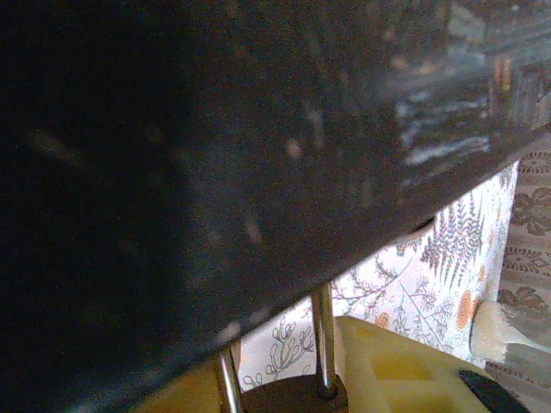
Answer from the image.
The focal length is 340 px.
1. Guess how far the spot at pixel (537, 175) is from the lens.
approx. 47.4 cm
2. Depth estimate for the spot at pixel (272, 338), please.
approx. 14.4 cm
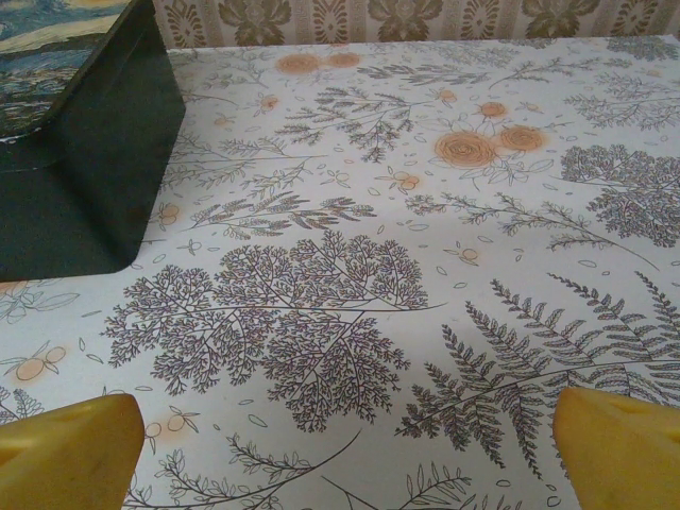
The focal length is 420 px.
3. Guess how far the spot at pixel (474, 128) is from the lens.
approx. 29.4 cm
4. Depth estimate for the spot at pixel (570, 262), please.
approx. 21.2 cm
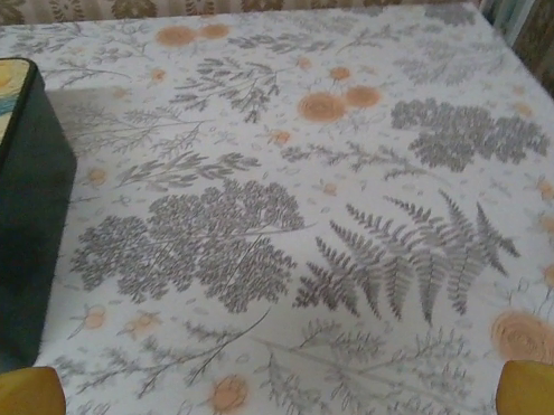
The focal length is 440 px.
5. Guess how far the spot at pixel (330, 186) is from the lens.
approx. 32.8 cm
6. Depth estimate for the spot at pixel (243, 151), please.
approx. 35.0 cm
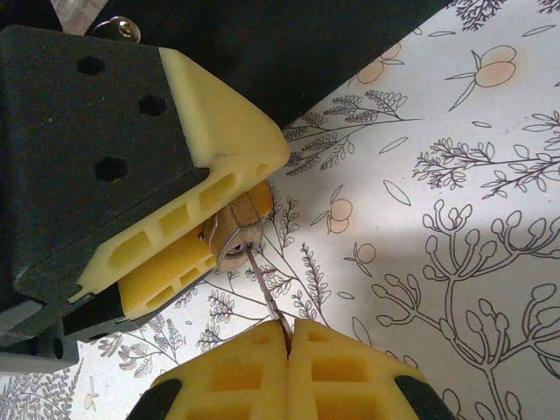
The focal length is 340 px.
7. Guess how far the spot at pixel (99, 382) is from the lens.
approx. 19.9 cm
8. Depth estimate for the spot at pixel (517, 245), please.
approx. 8.9 cm
